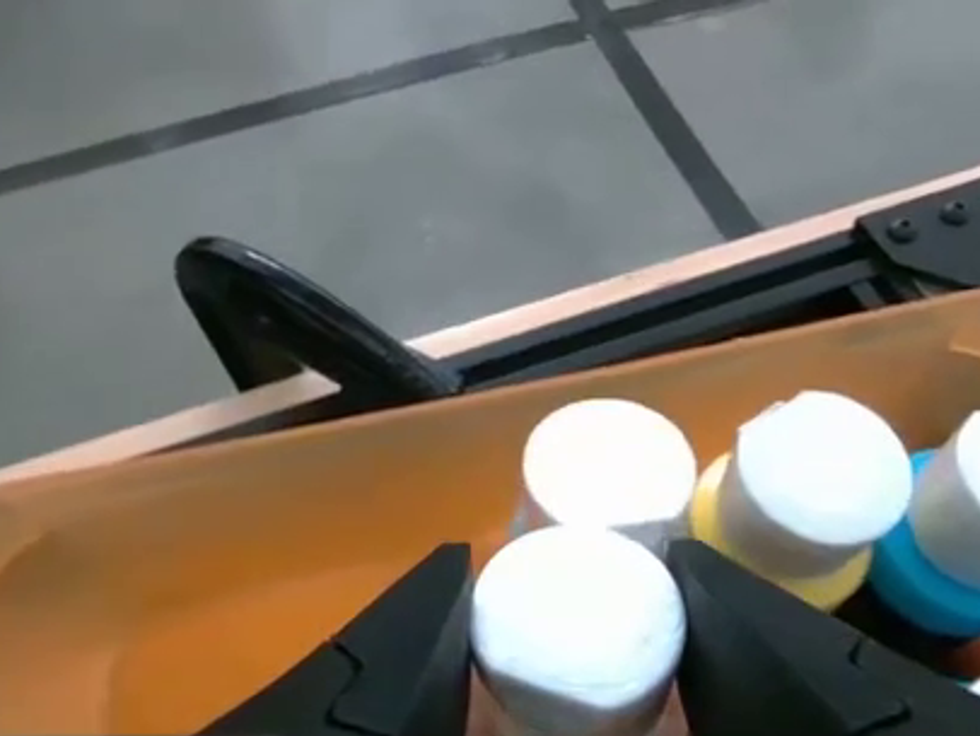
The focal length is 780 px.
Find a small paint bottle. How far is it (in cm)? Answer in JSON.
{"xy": [805, 493], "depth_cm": 12.3}
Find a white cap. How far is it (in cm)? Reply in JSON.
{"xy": [578, 602], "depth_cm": 9.4}
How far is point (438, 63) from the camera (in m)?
1.650
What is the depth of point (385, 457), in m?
0.182
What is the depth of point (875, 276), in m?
0.245
